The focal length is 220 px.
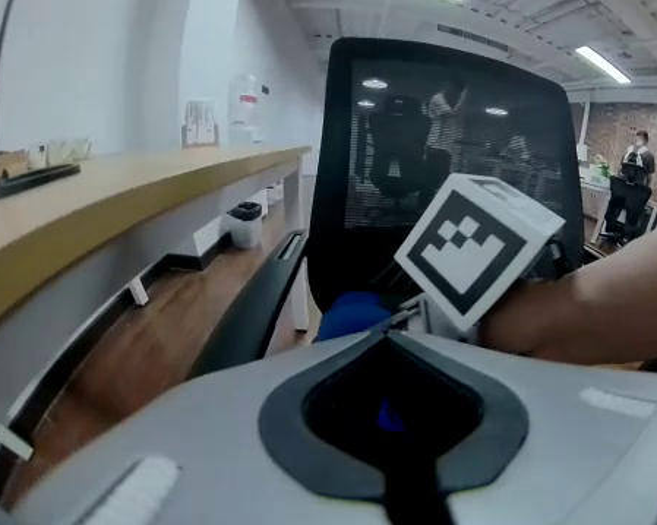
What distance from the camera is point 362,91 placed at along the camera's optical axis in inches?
10.63

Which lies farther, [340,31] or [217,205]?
[340,31]

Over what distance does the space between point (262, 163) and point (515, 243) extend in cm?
34.4

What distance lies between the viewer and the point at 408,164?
0.916 ft

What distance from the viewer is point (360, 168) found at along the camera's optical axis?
0.283 m

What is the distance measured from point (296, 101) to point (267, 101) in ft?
3.668

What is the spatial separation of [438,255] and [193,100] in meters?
0.734

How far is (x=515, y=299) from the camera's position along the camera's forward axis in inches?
3.65

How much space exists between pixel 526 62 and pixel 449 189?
16.380 feet

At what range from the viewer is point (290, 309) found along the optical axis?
3.661 ft

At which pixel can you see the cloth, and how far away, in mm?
(346, 316), 240 mm

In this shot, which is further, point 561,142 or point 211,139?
point 211,139

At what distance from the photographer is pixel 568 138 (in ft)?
0.699

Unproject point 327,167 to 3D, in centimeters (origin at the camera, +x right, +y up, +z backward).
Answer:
(-0.5, 12.8, -28.5)

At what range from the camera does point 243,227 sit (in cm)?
154.3

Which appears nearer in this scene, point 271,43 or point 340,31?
point 271,43

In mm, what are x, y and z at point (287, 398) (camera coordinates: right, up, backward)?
(-14, -43, -68)

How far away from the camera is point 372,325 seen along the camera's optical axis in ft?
0.735
